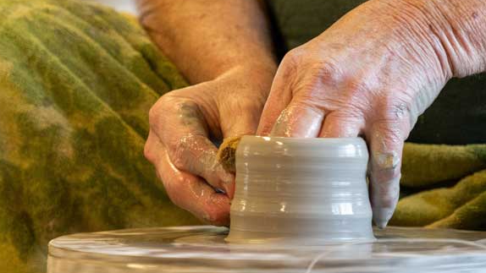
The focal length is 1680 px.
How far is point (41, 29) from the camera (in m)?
1.418
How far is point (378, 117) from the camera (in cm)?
114.6
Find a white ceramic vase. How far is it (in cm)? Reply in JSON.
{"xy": [300, 191], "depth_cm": 107.6}
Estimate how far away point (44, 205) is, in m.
1.373
